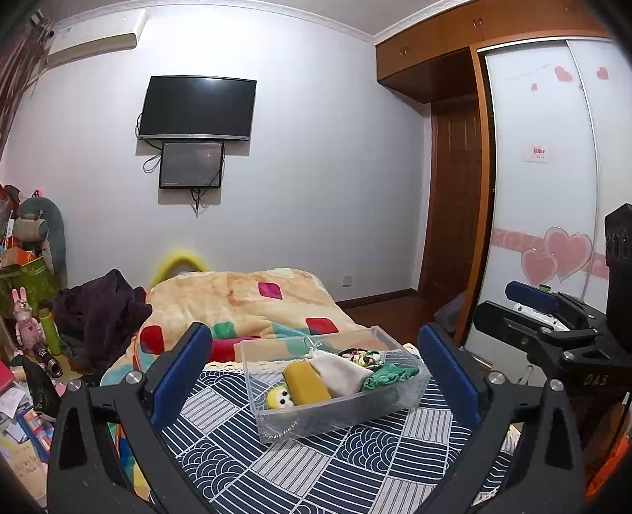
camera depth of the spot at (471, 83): 1.36 meters
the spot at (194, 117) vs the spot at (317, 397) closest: the spot at (317, 397)
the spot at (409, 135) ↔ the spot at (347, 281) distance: 1.50 meters
